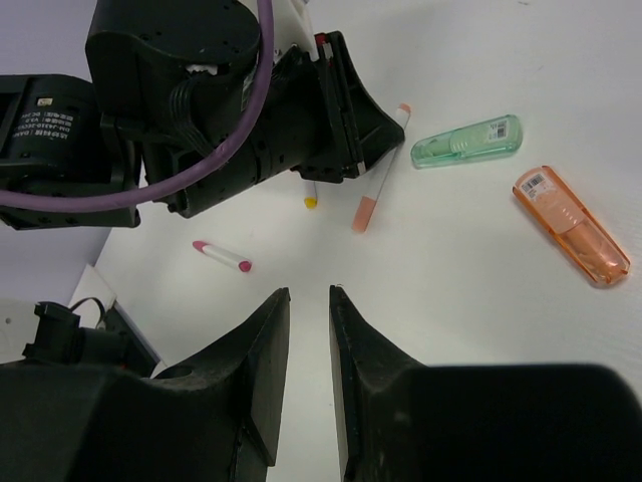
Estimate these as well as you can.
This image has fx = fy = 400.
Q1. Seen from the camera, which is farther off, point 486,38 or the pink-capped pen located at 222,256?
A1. The pink-capped pen located at 222,256.

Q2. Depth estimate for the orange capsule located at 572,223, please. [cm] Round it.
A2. Approx. 23 centimeters.

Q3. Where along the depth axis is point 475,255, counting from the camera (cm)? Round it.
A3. Approx. 28 centimeters.

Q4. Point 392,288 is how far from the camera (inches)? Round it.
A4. Approx. 12 inches.

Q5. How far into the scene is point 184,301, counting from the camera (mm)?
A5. Approx. 503 millimeters.

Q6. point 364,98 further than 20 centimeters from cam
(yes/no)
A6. Yes.

